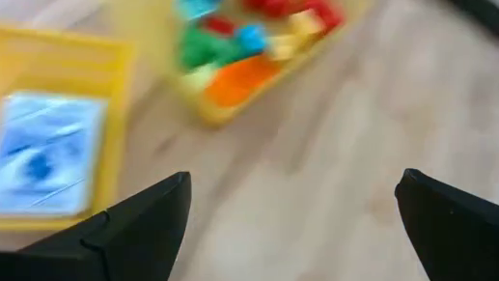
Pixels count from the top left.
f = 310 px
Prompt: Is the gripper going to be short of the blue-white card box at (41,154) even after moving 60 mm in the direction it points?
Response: yep

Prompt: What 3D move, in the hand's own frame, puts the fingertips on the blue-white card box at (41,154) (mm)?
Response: 176 left / 41 down / 111 forward

